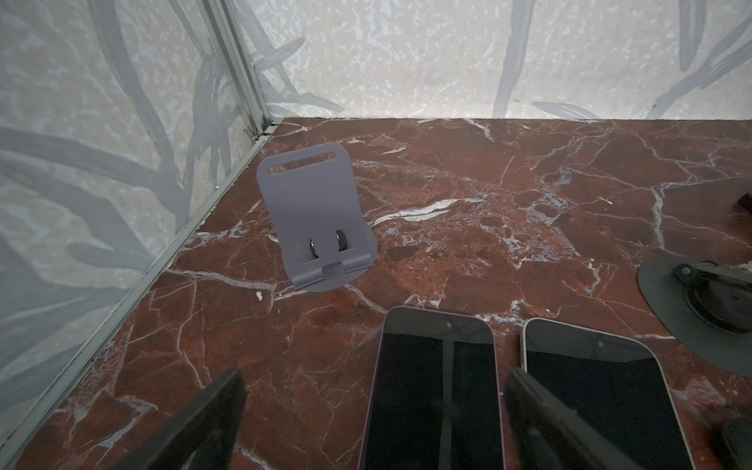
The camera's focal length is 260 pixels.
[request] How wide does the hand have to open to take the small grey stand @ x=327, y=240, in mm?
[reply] 58 millimeters.
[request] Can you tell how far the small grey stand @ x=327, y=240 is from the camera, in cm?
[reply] 18.6 centimeters.
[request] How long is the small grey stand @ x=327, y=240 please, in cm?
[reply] 10.4 centimeters.
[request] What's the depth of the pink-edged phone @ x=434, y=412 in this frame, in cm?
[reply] 14.7 centimeters.
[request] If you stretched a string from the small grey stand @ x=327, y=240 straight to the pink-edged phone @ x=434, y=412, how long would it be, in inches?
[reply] 4.6 inches.
